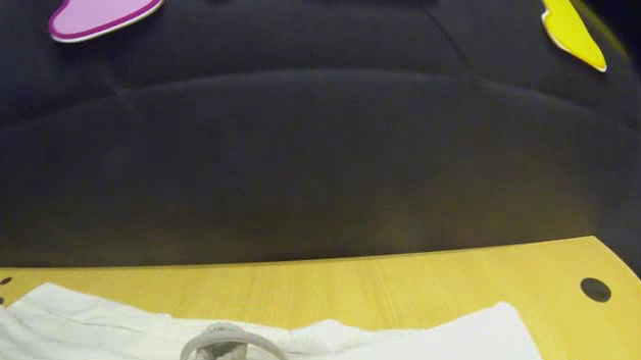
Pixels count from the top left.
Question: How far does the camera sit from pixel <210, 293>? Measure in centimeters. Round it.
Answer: 32 centimeters

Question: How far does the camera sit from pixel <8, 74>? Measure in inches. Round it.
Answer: 8 inches

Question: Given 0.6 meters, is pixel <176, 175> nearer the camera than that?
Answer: yes

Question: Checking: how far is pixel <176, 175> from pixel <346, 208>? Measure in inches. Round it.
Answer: 7 inches

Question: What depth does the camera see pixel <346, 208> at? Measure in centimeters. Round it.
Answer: 34 centimeters

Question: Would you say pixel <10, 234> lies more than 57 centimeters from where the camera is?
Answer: no

